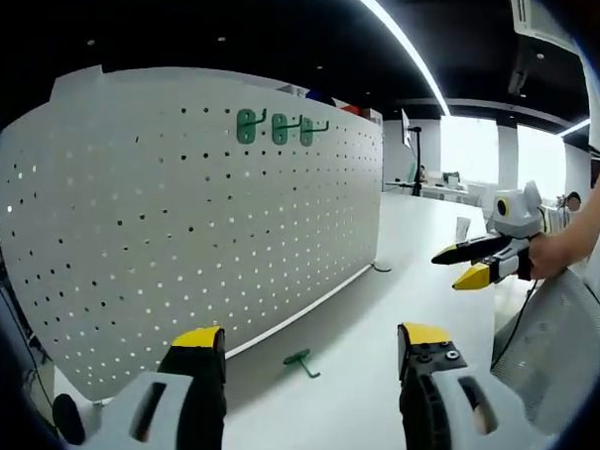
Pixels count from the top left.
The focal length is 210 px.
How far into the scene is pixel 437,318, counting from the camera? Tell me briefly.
It's roughly 0.307 meters from the lens.

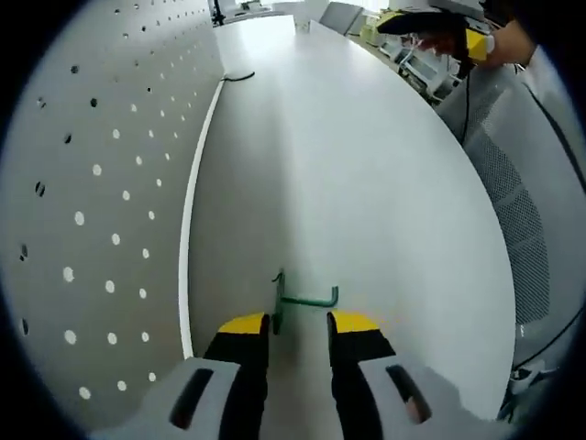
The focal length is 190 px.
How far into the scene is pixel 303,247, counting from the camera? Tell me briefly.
It's roughly 0.141 meters from the lens.

